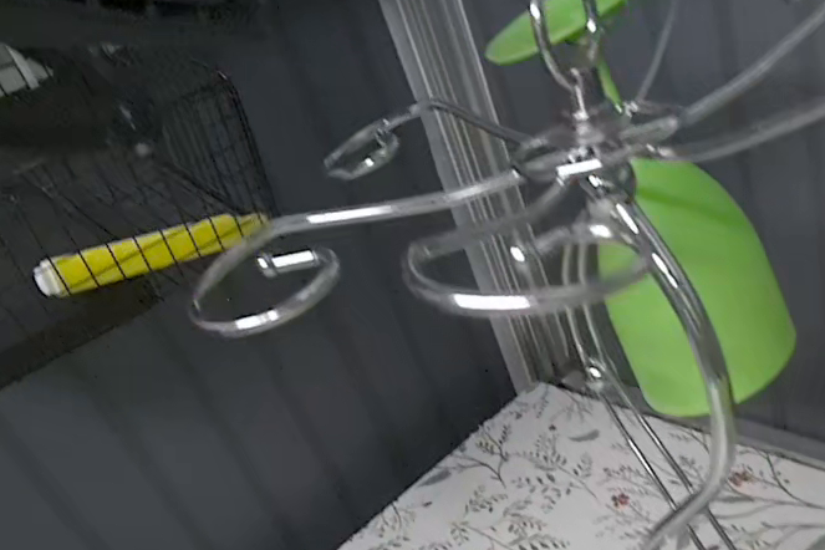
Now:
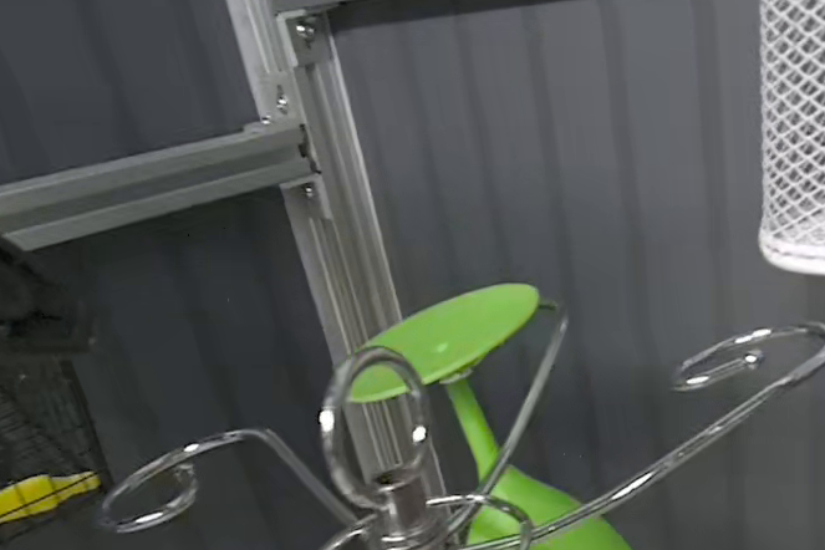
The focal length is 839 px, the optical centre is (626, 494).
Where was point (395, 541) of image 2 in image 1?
[581, 119]
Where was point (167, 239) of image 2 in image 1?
[274, 16]
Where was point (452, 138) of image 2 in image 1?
out of view
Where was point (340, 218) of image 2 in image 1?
out of view
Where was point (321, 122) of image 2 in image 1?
out of view
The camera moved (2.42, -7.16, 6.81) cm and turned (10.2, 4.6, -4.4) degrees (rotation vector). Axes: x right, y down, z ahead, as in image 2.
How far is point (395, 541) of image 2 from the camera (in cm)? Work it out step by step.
In image 1: (581, 119)
Lens distortion: small, but non-square pixels can throw off triangulation
Estimated depth: about 19.5 cm
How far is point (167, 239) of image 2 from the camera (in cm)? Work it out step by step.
In image 1: (274, 16)
Lens distortion: small, but non-square pixels can throw off triangulation
Estimated depth: about 54.6 cm
